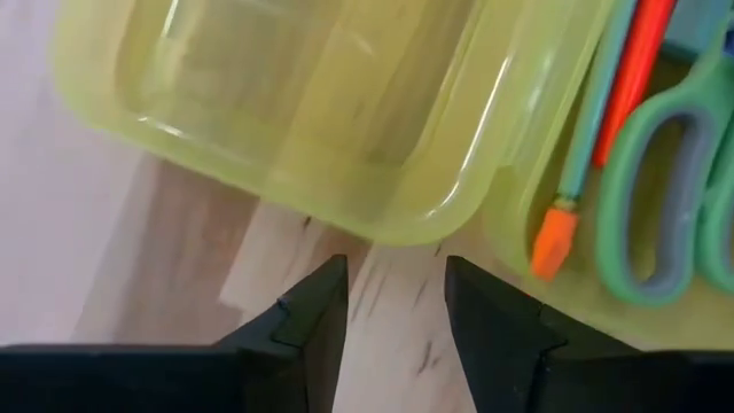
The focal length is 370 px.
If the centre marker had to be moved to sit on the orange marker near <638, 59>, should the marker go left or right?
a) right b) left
a
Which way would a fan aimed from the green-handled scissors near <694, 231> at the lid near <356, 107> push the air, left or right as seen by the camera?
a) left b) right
a
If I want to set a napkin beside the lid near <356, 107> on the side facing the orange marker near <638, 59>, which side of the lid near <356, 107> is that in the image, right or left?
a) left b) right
b
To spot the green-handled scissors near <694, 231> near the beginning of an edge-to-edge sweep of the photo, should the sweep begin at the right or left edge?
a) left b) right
b
